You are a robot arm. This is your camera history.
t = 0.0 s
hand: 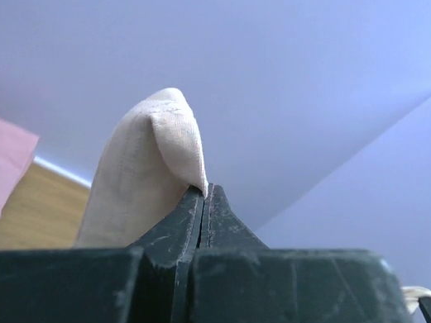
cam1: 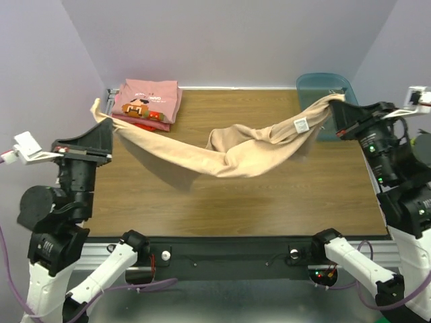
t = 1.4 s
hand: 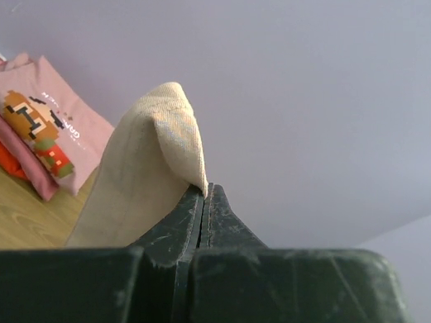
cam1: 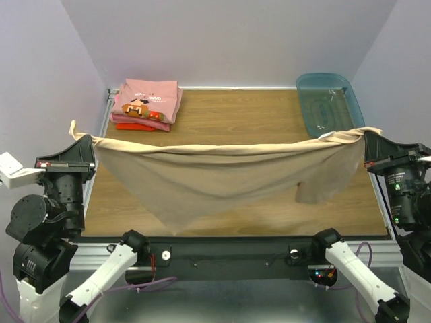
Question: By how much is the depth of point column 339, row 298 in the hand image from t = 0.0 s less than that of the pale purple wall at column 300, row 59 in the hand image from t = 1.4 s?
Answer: 691 mm.

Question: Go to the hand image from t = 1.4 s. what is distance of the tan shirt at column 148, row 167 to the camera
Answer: ~148 mm.

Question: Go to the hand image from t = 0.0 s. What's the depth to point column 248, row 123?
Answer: ~884 mm.

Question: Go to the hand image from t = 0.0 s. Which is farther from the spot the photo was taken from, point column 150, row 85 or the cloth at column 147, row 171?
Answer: Point column 150, row 85.

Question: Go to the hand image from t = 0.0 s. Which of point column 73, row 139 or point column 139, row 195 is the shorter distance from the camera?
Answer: Point column 139, row 195.

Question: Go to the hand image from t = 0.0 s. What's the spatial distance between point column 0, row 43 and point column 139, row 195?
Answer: ~656 mm.

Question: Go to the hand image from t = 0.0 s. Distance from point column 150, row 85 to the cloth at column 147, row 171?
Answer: ~639 mm.

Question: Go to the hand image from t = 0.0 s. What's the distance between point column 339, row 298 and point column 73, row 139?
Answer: ~847 mm.

